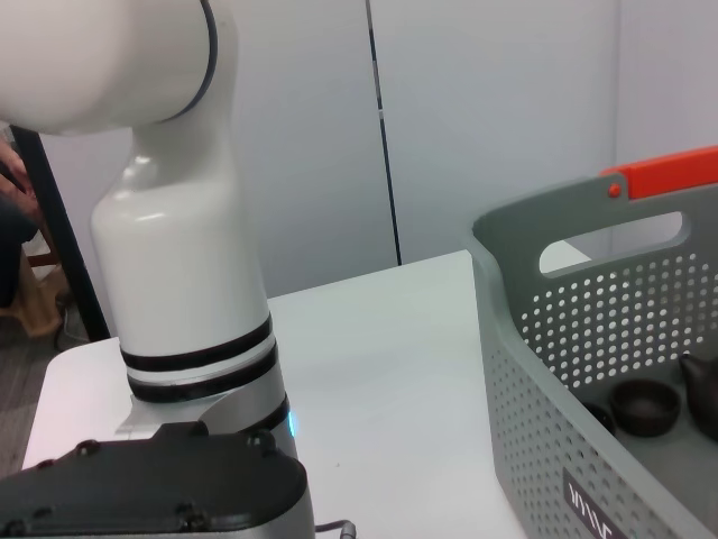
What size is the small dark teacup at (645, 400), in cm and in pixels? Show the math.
Physical size ~ 4.4 cm
Opposite edges: (645, 378), (645, 437)
Apparent size = 437 - 378 = 59 px
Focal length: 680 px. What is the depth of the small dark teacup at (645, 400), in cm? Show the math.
Distance from the camera = focal length * physical size / apparent size = 680 * 4.4 / 59 = 50.7 cm
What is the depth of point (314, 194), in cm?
86.5
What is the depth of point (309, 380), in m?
0.623
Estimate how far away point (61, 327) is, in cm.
228.2
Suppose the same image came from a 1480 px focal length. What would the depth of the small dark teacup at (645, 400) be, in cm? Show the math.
Distance from the camera = focal length * physical size / apparent size = 1480 * 4.4 / 59 = 110.4 cm
